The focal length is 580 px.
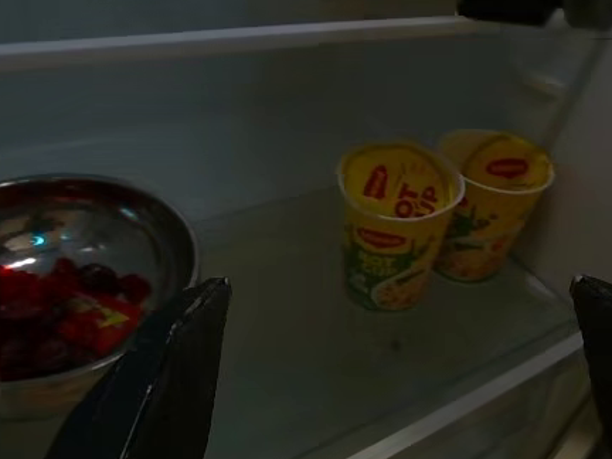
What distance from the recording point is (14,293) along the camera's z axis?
37.0 cm

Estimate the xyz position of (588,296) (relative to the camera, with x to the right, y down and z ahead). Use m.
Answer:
(0.050, 0.012, 0.097)

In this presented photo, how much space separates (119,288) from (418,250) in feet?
0.657

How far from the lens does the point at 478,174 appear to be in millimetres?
474

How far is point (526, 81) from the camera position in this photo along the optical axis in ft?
1.453

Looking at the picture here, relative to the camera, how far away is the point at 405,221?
14.15 inches

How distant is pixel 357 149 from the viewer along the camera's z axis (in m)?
0.410

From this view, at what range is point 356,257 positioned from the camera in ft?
1.310

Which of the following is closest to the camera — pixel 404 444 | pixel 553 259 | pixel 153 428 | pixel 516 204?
pixel 153 428

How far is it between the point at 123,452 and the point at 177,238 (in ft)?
1.038

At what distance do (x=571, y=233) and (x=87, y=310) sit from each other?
35.5 cm

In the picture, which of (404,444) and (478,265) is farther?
(478,265)

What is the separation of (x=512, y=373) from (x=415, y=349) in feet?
0.236

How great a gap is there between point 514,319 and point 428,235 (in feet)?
0.422

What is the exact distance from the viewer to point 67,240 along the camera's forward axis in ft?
1.280

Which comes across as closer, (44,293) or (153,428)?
(153,428)

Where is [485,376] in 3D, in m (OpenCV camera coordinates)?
(0.129, 0.105, 0.405)

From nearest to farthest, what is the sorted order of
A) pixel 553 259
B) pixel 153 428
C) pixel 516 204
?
1. pixel 153 428
2. pixel 516 204
3. pixel 553 259

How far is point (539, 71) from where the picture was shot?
16.94 inches

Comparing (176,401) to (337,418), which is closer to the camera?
(176,401)

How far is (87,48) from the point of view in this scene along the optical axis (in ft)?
0.745

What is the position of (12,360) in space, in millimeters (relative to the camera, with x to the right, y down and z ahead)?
(-164, 74, 344)
